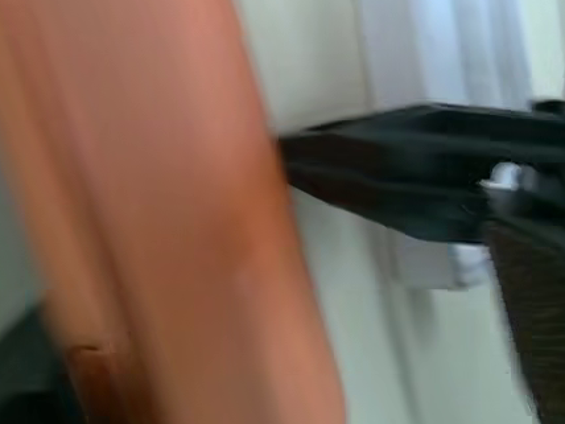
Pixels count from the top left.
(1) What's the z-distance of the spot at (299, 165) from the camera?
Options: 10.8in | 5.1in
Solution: 5.1in
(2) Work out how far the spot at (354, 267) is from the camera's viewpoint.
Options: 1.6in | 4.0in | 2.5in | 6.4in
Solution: 6.4in
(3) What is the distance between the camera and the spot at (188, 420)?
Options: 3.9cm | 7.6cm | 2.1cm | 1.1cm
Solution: 7.6cm
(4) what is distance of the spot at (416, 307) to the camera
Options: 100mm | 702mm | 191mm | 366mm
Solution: 191mm
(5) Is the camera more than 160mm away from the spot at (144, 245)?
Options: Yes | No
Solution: No
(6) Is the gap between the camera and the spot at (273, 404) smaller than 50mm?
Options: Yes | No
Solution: No
